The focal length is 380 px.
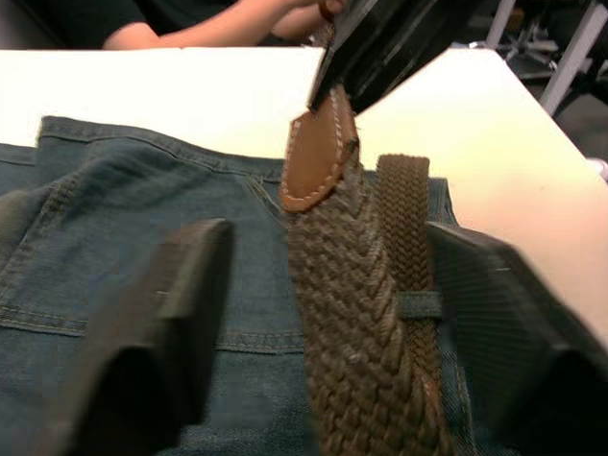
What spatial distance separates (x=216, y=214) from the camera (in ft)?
0.878

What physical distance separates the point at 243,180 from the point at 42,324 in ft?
0.518

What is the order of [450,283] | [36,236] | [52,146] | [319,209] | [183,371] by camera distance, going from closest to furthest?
1. [183,371]
2. [450,283]
3. [319,209]
4. [36,236]
5. [52,146]

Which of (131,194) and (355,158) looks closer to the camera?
(355,158)

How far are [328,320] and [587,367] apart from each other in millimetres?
55

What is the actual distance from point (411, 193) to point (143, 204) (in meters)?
0.188

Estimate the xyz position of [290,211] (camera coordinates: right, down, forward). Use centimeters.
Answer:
(-0.4, -0.5, 11.5)

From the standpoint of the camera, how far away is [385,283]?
3.50 inches

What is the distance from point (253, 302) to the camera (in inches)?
8.20

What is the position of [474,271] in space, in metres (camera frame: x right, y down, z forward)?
(0.033, 0.008, 0.074)

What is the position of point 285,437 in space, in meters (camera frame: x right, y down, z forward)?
(-0.008, 0.088, 0.158)

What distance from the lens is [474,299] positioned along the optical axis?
74 mm

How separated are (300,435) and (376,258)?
0.105m

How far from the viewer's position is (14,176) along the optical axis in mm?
297

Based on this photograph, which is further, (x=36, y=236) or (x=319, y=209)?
(x=36, y=236)

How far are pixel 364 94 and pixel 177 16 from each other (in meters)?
0.775

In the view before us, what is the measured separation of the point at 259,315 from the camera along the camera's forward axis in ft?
0.660

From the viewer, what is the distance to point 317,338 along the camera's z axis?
0.098 m

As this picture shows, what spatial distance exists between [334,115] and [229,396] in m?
0.133

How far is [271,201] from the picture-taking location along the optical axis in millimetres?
273

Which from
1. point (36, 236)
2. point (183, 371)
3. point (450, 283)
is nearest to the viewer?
point (183, 371)

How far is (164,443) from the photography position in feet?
0.205

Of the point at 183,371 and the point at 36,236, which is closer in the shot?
the point at 183,371
